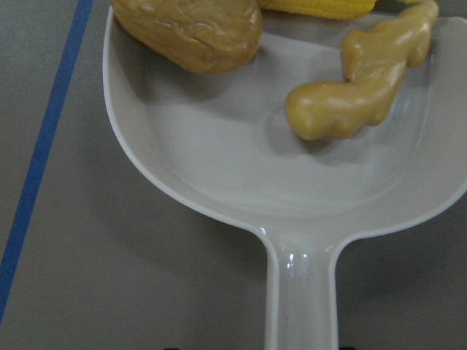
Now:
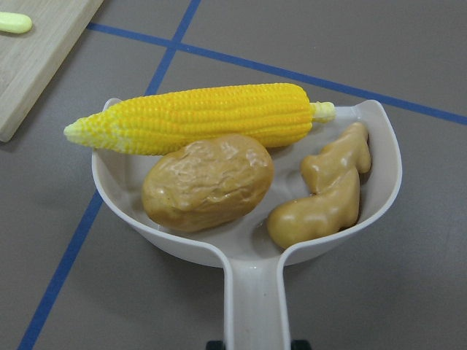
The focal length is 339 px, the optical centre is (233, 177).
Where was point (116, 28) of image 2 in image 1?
out of view
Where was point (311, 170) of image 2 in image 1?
moved
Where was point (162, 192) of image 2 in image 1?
moved
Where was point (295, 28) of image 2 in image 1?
out of view
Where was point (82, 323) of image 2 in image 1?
[59, 265]
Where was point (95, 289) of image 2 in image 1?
[68, 227]
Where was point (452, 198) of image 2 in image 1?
out of view
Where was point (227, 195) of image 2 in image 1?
moved
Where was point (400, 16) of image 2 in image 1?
out of view
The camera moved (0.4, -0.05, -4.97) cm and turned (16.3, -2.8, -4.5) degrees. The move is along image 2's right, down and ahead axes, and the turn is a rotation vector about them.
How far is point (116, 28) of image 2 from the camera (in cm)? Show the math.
In image 1: out of view, so can't triangulate
Estimated depth: about 35.7 cm
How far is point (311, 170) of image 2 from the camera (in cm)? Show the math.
In image 1: it moved, so can't triangulate
Estimated depth: about 24.3 cm
